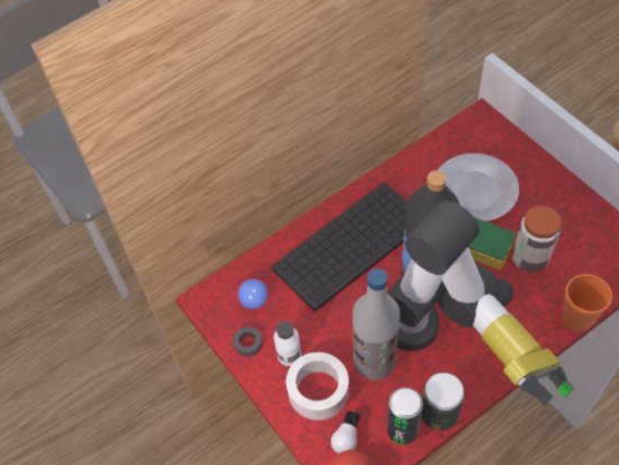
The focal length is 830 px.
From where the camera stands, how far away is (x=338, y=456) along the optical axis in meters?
1.350

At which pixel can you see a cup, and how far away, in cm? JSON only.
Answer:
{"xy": [586, 298], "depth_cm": 151.6}

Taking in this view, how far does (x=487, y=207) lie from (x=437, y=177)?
14.49 inches

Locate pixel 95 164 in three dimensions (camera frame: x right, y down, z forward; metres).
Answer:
(-0.394, -0.126, 1.515)

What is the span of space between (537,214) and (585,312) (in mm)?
194

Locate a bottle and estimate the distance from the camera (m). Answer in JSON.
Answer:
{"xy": [376, 328], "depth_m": 1.323}

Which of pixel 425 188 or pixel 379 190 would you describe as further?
pixel 379 190

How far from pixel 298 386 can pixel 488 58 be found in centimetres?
79.1

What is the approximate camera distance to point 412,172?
68.25 inches

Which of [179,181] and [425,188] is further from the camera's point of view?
[179,181]

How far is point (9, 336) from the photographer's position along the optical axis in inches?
101.84

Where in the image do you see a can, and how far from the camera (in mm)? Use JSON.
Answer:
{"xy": [403, 415], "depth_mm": 1305}

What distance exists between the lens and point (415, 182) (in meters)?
1.719

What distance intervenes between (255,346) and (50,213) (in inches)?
62.15

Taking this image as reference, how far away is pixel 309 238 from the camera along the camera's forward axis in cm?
164.1

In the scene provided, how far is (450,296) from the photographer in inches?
55.35

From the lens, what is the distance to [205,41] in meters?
1.486

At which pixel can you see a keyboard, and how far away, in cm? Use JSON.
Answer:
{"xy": [345, 247], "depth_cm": 162.2}

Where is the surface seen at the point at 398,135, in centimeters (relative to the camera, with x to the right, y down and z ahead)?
(22.7, -24.8, 214.4)

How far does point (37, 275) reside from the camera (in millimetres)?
2708
